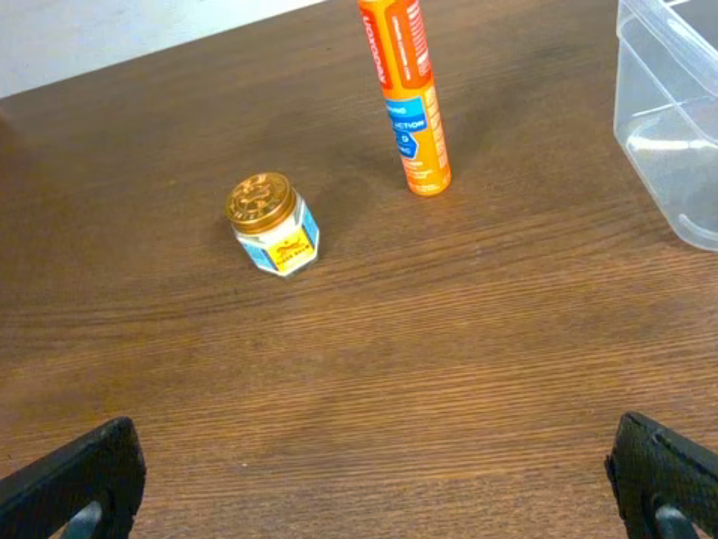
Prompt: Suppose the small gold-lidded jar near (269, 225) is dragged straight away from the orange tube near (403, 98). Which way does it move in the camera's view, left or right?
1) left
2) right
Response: 1)

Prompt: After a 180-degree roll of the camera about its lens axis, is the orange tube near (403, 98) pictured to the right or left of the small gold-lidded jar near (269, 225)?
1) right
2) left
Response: 2)

